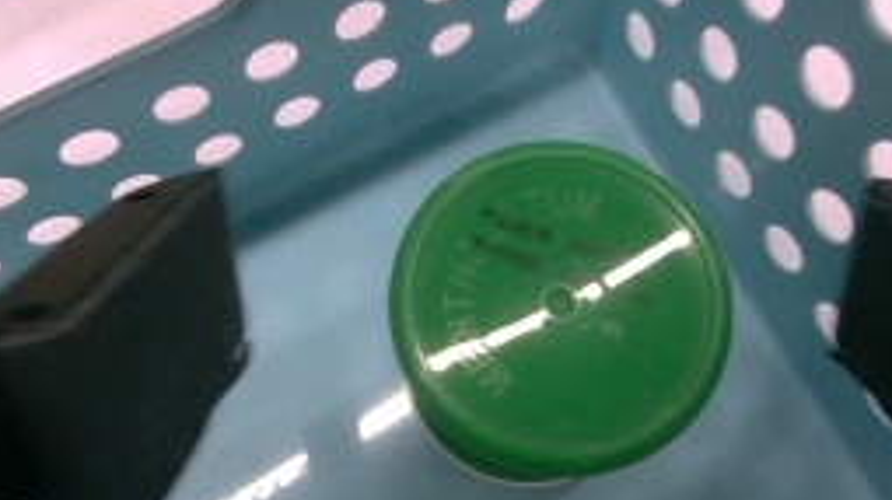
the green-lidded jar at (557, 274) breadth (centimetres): 4
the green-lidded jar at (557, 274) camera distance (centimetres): 9
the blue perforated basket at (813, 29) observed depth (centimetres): 10
